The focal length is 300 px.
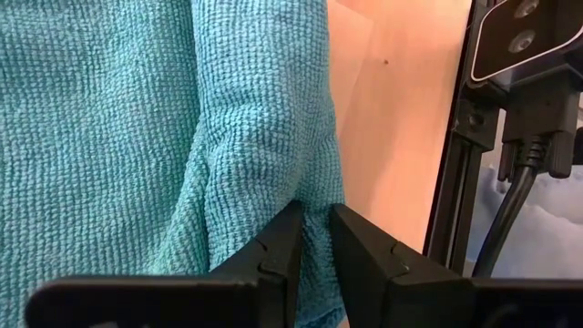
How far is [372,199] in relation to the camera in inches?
4.58

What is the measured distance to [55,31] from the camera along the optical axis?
4.02 inches

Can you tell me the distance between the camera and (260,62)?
0.320 feet

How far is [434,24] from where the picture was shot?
0.451 ft

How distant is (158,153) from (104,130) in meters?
0.02

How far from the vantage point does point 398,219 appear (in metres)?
0.12

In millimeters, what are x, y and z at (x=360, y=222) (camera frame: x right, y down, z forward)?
(19, 16, 86)

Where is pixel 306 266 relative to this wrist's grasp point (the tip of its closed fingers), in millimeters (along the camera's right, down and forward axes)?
(-6, 14, -11)

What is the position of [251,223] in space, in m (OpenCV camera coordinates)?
(-0.013, 0.018, 0.092)

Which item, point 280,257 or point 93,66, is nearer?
point 280,257

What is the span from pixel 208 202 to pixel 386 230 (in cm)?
6.9

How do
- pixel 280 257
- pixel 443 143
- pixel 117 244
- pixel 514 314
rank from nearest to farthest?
pixel 514 314 → pixel 280 257 → pixel 117 244 → pixel 443 143

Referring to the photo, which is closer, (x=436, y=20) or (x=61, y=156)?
(x=61, y=156)

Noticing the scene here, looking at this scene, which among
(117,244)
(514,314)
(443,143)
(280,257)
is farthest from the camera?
(443,143)

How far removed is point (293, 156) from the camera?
100 mm

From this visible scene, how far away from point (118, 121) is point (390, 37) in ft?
0.38

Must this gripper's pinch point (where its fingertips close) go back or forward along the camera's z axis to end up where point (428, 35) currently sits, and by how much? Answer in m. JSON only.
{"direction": "forward", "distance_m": 0.026}

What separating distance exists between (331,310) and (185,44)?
4.33 inches

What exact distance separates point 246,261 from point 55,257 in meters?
0.07

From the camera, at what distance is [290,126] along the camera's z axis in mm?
98

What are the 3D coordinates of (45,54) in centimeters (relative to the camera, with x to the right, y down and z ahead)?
(-8.6, -3.9, 10.1)

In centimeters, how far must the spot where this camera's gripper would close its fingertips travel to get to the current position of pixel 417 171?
4.7

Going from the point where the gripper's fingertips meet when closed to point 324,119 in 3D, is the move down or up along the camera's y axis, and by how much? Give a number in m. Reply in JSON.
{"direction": "up", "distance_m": 0.037}

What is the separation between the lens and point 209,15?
99 millimetres

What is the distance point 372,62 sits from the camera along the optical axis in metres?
0.12

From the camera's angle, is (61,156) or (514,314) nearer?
(514,314)

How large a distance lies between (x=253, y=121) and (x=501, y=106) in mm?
118
